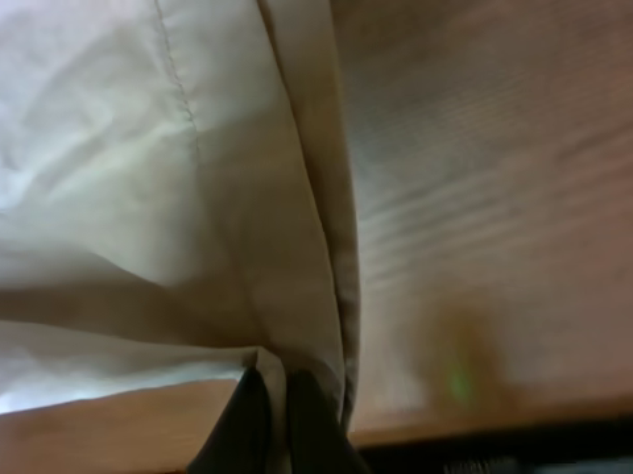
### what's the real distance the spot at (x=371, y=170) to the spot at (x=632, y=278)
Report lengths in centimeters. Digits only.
13.8

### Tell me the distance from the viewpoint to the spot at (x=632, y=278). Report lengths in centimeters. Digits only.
21.4

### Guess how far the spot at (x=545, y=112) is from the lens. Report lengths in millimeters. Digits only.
166

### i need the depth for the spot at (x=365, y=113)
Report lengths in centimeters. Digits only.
16.6

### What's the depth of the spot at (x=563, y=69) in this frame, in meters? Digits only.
0.157

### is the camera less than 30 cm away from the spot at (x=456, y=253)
Yes.

